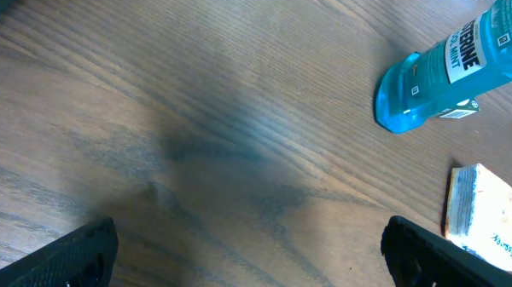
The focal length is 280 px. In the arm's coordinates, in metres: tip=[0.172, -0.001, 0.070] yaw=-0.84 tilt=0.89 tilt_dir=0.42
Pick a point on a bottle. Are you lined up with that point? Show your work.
Bottle: pixel (469, 64)
Where the gripper would land, going straight down: (198, 235)
Error right in the image ≈ 0.151 m
Error up in the image ≈ 0.106 m
Image right, in the arm's axes = (cos(yaw), sin(yaw)) = (cos(-0.84), sin(-0.84)) = (0.667, -0.745)
Image up, in the arm's axes = (-sin(yaw), cos(yaw)) = (0.745, 0.667)
Move = error right × image right + error up × image up = 0.151 × (0.667, -0.745) + 0.106 × (0.745, 0.667) = (0.180, -0.042) m
Goal = tip + move = (0.172, -0.001) + (0.180, -0.042) = (0.352, -0.043) m
Distance to move = √(0.180² + (-0.042)²) = 0.185 m
Lined up (within 0.02 m)? 0.185 ≥ 0.02, so no
